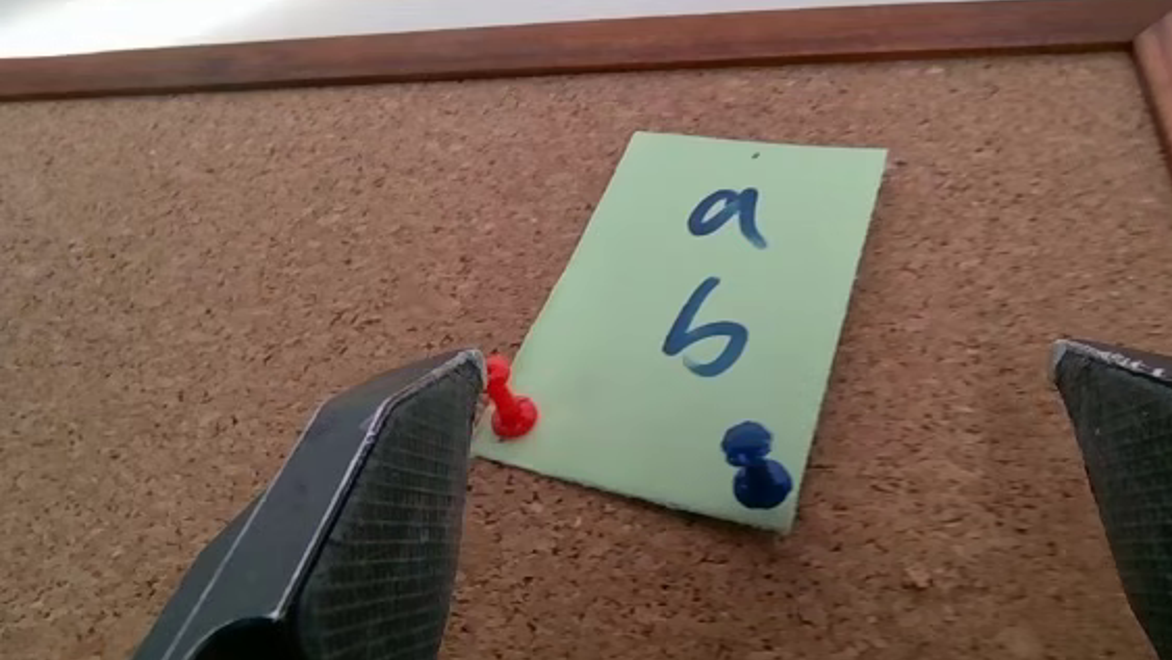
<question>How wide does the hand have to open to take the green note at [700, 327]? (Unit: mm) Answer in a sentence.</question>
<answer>The true width of the green note at [700, 327] is 51 millimeters.</answer>
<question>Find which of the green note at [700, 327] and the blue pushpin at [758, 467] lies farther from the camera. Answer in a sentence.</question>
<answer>Between the blue pushpin at [758, 467] and the green note at [700, 327], the one that lies farther from the camera is the green note.</answer>
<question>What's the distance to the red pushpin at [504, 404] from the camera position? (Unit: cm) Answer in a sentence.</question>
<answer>Relative to the camera, the red pushpin at [504, 404] sits at a depth of 13 centimeters.</answer>
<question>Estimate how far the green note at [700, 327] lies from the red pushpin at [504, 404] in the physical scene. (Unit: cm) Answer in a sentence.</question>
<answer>Measured point to point, the red pushpin at [504, 404] and the green note at [700, 327] are 4 centimeters apart.</answer>
